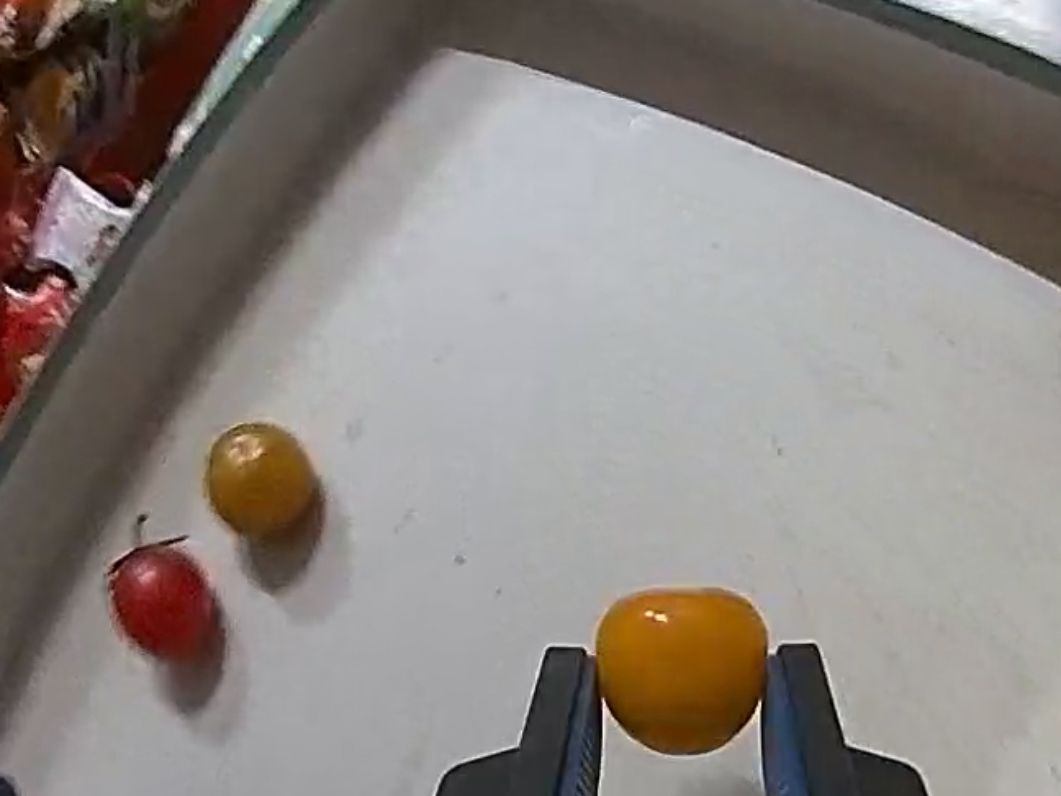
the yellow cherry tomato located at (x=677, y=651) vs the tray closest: the yellow cherry tomato
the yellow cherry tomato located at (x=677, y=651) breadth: 19 mm
